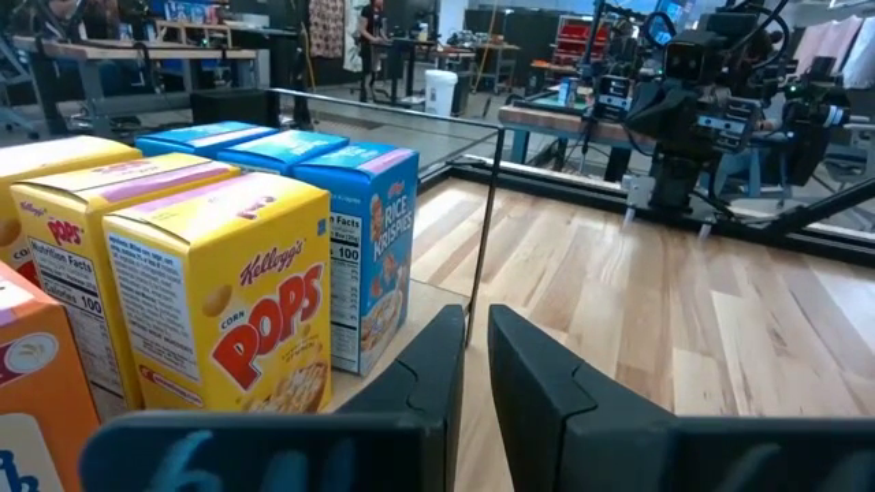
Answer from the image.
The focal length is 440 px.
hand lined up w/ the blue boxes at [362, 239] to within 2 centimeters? No.
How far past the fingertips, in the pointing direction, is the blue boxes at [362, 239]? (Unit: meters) Approx. 0.112 meters.
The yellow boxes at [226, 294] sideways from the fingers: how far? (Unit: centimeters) 8.5 centimeters left.
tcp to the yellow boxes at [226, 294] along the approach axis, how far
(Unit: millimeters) Approx. 42 millimeters.
